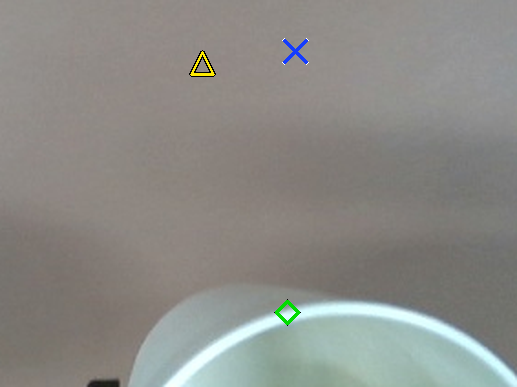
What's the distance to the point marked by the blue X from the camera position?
28.9 cm.

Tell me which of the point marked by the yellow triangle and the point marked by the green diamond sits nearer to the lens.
The point marked by the green diamond is nearer.

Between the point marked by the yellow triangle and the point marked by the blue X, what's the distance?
They're about 3.8 cm apart.

